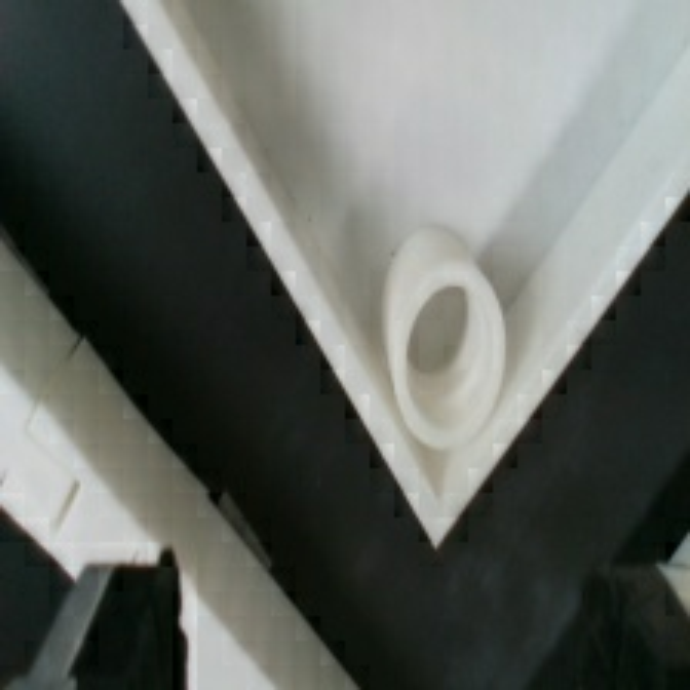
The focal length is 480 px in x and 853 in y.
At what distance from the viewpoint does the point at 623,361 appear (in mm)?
174

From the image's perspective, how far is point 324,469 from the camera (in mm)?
171

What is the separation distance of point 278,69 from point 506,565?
0.428 ft

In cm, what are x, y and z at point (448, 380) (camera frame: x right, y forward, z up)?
(3.1, 15.3, -0.7)

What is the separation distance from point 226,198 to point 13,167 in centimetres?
6.1

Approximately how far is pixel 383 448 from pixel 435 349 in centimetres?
3.4

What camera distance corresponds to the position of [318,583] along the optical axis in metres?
0.180

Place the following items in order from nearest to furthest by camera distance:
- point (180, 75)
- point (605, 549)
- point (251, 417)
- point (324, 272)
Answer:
1. point (180, 75)
2. point (324, 272)
3. point (251, 417)
4. point (605, 549)

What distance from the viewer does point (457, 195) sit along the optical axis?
0.152m

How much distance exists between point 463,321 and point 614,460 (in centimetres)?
7.2

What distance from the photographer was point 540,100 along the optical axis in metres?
0.149

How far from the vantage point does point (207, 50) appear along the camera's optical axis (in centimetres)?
13.8

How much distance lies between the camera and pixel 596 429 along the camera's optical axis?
0.585 feet

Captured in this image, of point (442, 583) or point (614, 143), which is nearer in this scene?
point (614, 143)

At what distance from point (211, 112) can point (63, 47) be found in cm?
5.4

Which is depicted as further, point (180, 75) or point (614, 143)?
point (614, 143)

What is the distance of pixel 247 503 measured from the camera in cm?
17.1

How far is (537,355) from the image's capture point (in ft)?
0.462

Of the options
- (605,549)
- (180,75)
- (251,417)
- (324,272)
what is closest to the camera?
(180,75)

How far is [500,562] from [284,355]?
0.094 metres

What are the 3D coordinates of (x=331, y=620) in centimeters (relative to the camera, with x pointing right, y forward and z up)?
(-0.7, 18.4, -6.0)

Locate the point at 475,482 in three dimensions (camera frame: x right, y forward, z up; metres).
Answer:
(0.037, 0.144, -0.024)

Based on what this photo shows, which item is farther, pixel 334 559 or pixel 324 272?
pixel 334 559
